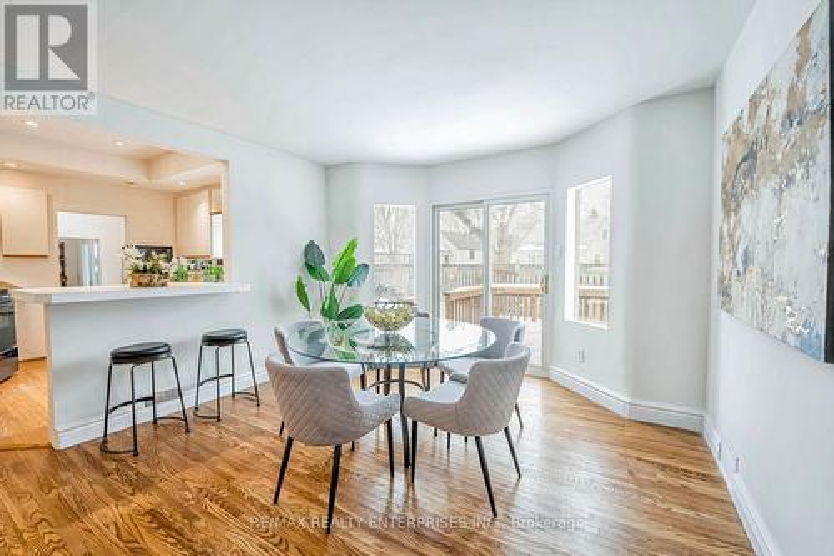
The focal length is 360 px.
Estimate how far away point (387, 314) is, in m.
2.574
